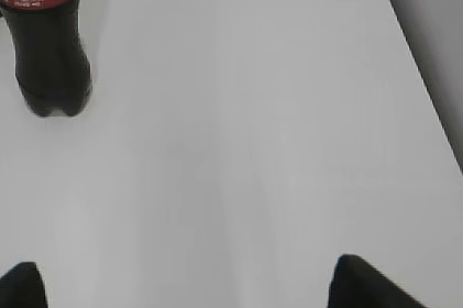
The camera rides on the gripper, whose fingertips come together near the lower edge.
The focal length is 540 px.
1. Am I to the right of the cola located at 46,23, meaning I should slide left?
Yes.
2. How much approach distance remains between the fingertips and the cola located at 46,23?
0.300 metres.
